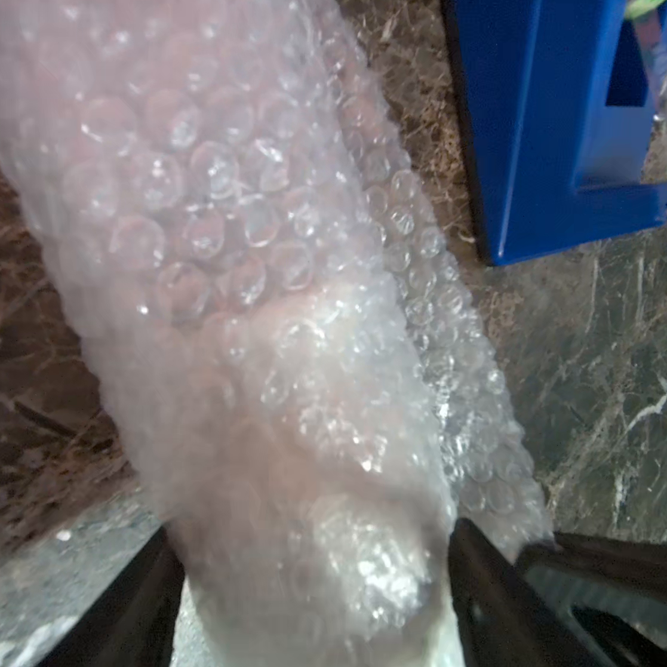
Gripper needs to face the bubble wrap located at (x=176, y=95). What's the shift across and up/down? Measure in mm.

26 mm left and 88 mm up to line up with the bubble wrap located at (x=176, y=95).

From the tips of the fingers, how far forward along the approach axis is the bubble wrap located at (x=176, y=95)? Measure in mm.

23 mm.

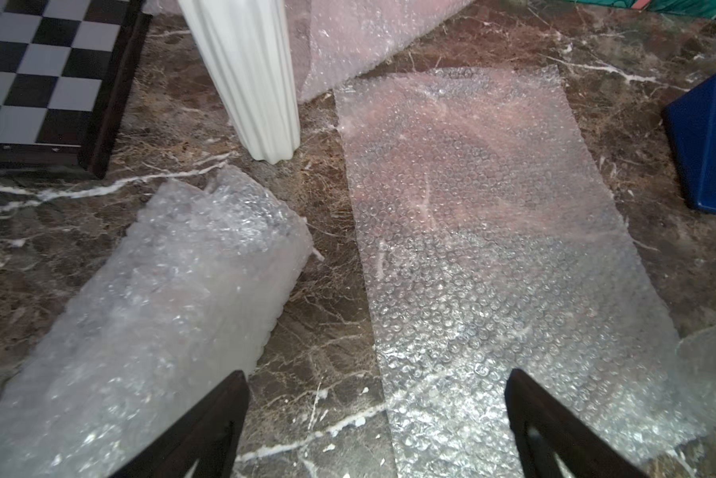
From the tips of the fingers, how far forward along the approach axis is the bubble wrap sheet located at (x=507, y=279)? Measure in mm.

155 mm.

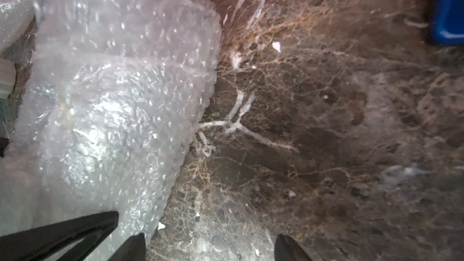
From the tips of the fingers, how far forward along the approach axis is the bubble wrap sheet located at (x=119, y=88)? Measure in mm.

48 mm.

